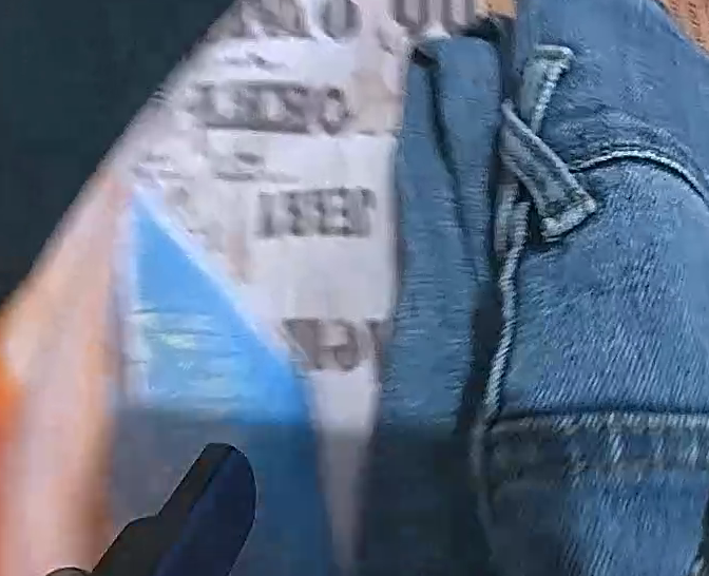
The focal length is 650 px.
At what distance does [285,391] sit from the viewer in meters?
0.146

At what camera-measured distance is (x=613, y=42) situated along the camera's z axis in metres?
0.138

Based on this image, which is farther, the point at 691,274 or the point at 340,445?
the point at 340,445

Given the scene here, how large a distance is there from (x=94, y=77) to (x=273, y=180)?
0.103 metres

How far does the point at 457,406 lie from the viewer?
133 millimetres

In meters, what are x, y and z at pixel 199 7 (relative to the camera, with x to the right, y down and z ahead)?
(-0.055, -0.092, 0.199)

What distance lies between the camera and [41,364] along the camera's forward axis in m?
0.178

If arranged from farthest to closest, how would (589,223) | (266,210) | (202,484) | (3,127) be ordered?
1. (3,127)
2. (266,210)
3. (589,223)
4. (202,484)

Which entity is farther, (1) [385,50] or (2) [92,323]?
(1) [385,50]

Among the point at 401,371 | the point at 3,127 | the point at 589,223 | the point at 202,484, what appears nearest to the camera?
the point at 202,484

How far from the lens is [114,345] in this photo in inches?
5.94

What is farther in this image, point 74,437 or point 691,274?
point 74,437

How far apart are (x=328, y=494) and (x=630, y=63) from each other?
12.1cm

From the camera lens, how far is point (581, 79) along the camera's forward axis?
0.131m

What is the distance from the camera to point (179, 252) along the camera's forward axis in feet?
0.510

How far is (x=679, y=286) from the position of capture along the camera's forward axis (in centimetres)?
11.3

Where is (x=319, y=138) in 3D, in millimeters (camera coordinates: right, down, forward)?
(-10, -39, 169)

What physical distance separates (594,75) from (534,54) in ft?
0.048

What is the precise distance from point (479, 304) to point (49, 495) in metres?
0.118

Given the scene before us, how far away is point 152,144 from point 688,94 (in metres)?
0.153

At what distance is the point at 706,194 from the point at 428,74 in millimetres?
81

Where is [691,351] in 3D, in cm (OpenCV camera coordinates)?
(6.2, 1.2, 10.9)

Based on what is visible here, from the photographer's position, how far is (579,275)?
0.117m
